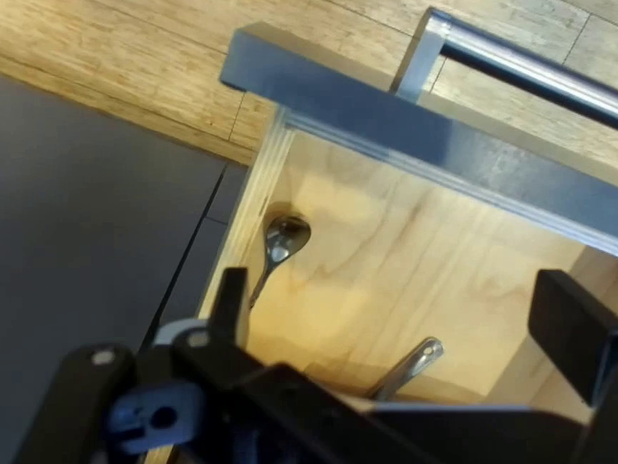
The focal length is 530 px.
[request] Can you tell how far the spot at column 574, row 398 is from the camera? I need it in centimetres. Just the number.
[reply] 37.4
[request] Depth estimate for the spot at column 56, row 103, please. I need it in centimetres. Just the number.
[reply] 80.6
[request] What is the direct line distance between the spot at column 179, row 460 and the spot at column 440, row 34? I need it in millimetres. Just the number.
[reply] 265
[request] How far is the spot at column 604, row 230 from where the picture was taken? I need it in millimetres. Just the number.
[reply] 226
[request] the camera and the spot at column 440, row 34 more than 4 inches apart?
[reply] yes
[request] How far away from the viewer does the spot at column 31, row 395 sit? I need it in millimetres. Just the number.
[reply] 303
